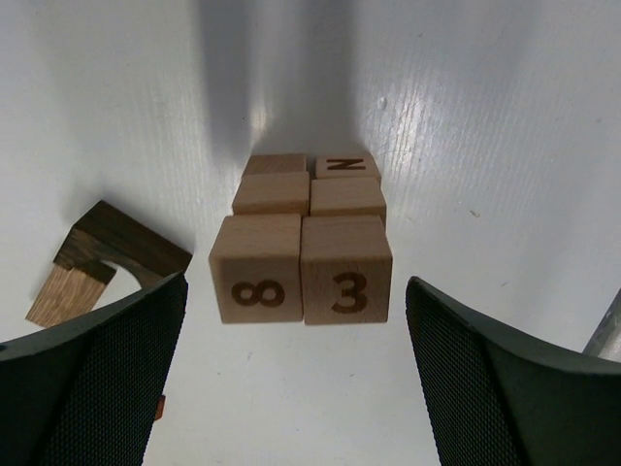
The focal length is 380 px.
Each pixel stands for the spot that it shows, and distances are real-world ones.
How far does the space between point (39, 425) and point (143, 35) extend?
16.0 centimetres

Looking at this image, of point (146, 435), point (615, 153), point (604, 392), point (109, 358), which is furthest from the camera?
point (615, 153)

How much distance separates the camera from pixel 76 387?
7.9cm

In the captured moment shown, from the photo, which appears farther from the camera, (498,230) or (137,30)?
(498,230)

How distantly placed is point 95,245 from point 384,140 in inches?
6.13

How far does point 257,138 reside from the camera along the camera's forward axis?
0.628 ft

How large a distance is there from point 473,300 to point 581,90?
131 mm

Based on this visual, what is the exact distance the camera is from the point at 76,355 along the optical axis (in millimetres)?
79

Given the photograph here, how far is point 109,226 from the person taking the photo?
0.200 meters

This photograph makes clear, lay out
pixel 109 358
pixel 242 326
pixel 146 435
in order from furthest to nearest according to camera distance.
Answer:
pixel 242 326 → pixel 146 435 → pixel 109 358

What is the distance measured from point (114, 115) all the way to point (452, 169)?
17.4 centimetres

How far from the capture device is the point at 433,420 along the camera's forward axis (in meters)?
0.114

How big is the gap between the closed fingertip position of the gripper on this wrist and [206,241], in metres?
0.093

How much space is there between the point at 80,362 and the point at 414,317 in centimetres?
10.1

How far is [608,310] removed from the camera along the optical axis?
249mm

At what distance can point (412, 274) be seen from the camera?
235 mm

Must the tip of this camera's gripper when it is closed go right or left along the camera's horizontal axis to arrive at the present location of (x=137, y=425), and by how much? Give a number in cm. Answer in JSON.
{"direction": "left", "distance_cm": 4.3}

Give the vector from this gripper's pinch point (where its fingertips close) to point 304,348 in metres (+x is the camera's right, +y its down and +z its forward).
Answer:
(0.002, 0.062, 0.119)

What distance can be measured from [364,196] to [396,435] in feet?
0.845

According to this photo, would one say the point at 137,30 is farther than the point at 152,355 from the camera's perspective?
Yes

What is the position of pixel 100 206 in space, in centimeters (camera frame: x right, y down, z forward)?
(-11.4, -1.6, 20.6)

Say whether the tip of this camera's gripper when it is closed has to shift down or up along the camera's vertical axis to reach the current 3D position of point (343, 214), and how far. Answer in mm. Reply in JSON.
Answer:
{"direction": "up", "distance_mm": 26}

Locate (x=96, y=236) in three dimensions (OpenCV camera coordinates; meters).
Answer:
(-0.108, 0.000, 0.191)

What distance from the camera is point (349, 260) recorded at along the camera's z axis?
123mm

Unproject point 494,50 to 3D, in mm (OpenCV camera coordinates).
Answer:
(84, -84, 170)

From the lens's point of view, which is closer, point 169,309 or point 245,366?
point 169,309

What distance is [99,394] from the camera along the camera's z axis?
3.47 inches
